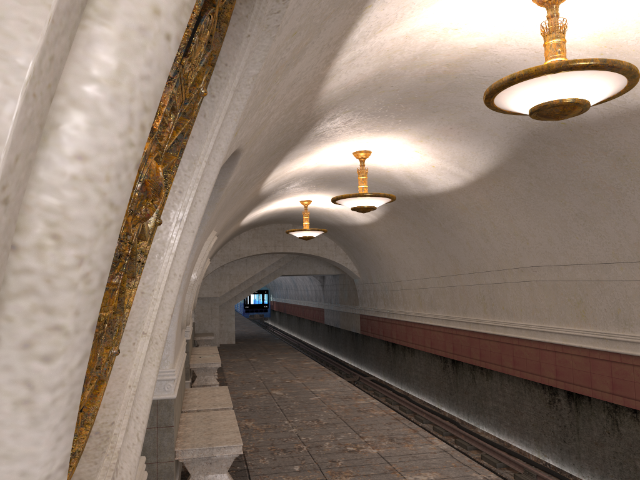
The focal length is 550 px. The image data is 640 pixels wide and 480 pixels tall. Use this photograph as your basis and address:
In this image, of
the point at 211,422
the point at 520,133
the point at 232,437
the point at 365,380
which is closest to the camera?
the point at 232,437

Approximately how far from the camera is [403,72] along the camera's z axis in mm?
5274

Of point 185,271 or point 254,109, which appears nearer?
point 254,109

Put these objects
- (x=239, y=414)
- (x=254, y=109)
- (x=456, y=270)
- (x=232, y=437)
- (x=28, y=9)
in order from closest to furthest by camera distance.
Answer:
(x=28, y=9) → (x=254, y=109) → (x=232, y=437) → (x=239, y=414) → (x=456, y=270)

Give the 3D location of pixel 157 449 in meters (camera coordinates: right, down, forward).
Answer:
(-1.43, 1.84, 4.86)

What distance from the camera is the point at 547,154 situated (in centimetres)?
682

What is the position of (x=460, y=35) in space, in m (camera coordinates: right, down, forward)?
(1.17, -1.70, 4.60)

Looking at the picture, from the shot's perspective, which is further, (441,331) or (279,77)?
(441,331)

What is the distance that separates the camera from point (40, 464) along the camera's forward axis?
0.31m

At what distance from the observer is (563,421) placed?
8544 mm

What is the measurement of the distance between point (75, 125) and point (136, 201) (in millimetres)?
504

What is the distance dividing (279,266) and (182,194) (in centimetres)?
1830

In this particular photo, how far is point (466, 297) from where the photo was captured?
11.3 m

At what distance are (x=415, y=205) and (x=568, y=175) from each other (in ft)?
13.9

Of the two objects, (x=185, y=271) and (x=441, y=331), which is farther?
(x=441, y=331)

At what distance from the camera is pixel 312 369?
513 inches

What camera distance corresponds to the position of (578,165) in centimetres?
661

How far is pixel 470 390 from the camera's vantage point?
11483 mm

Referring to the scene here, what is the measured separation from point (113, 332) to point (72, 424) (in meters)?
0.66

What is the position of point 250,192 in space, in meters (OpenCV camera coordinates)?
(-1.00, -0.68, 7.93)

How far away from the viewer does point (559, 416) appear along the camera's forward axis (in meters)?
8.63

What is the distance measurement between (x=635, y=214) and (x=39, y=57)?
7.23 metres

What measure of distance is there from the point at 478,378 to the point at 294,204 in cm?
595
